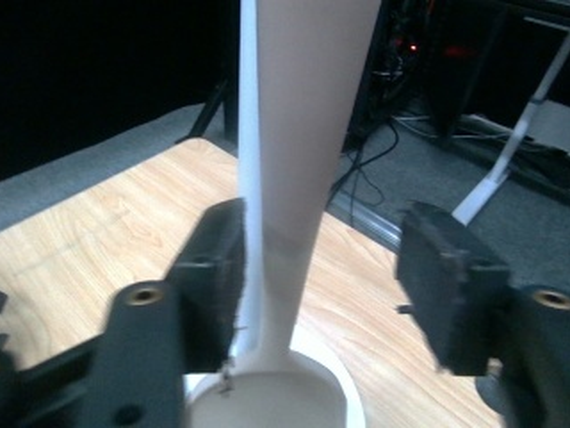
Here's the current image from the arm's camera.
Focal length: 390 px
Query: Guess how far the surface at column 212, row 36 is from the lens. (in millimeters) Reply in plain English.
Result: Looking through the camera, the surface at column 212, row 36 is about 1541 millimeters away.
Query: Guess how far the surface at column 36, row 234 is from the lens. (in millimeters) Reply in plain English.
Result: Looking through the camera, the surface at column 36, row 234 is about 482 millimeters away.
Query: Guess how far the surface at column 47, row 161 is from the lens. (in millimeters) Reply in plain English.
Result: Looking through the camera, the surface at column 47, row 161 is about 1311 millimeters away.
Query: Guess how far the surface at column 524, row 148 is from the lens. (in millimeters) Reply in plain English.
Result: Looking through the camera, the surface at column 524, row 148 is about 1854 millimeters away.
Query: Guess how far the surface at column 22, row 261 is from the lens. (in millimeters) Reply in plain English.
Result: Looking through the camera, the surface at column 22, row 261 is about 451 millimeters away.
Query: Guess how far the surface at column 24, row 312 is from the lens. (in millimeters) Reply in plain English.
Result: Looking through the camera, the surface at column 24, row 312 is about 404 millimeters away.
